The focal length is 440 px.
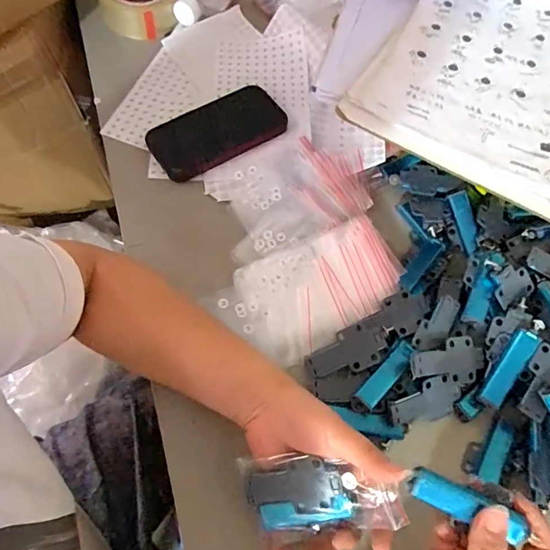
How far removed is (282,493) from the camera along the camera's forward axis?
34.2 centimetres

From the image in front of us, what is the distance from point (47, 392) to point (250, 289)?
0.456 m

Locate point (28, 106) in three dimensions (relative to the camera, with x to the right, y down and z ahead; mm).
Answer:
(-346, -235, 614)

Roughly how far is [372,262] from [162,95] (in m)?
0.347

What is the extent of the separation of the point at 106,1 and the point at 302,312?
48.6 cm

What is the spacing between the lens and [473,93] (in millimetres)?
438

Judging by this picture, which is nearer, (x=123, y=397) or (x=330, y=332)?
(x=330, y=332)

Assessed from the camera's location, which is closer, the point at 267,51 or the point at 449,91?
the point at 449,91

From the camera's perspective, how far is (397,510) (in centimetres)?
32.9

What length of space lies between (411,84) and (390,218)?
144 mm

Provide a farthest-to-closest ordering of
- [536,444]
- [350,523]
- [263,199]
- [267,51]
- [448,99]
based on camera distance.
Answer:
[267,51]
[263,199]
[448,99]
[536,444]
[350,523]

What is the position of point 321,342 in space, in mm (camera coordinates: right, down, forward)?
(46, 67, 434)

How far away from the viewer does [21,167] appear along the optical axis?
2.275 ft

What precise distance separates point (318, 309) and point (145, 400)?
11.78 inches

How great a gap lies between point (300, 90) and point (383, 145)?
136 mm

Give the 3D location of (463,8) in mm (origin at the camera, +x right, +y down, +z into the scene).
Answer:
(212, -299, 491)

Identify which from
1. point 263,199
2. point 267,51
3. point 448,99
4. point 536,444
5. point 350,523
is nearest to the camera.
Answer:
point 350,523

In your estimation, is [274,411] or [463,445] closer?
[274,411]

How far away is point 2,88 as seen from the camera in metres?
0.569

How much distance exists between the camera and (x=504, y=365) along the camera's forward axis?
15.88 inches

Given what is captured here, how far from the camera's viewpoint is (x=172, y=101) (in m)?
0.562

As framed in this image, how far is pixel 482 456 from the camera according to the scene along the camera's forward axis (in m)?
0.402

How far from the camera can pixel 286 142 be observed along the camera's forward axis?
0.530m
